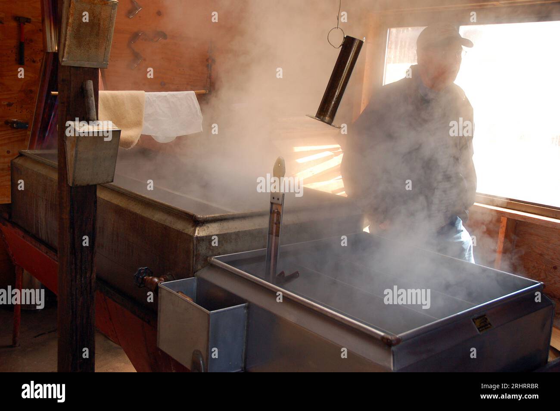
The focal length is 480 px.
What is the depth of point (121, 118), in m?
2.410
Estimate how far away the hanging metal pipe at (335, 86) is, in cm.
143.9
